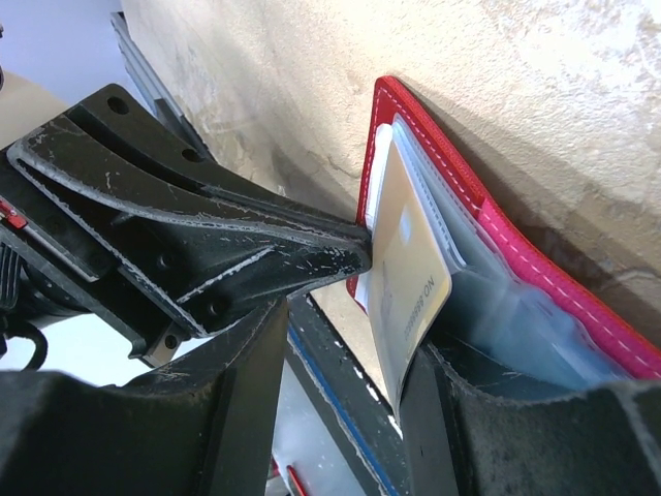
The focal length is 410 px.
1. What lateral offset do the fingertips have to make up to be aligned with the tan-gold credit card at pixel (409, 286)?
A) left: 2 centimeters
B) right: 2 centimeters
B
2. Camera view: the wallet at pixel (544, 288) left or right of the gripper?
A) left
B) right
B
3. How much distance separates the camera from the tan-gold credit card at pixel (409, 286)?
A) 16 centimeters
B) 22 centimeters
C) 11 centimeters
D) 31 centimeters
C
